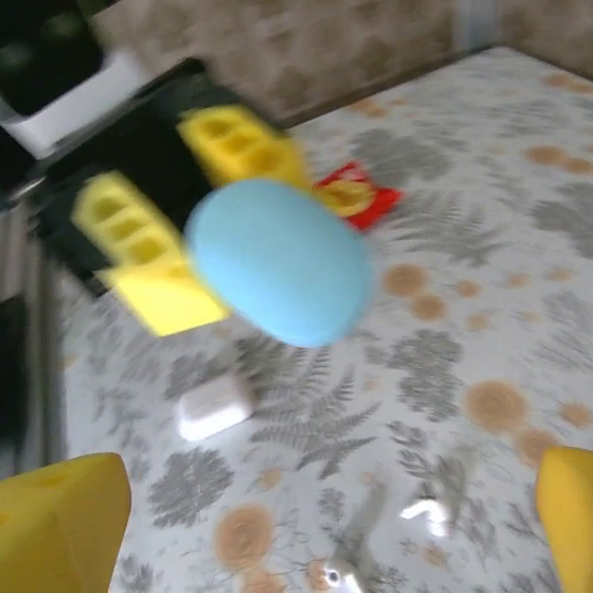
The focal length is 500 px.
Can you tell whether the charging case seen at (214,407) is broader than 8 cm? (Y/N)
N
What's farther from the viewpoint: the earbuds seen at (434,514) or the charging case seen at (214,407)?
the charging case
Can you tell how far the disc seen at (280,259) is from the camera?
around 14.1 cm
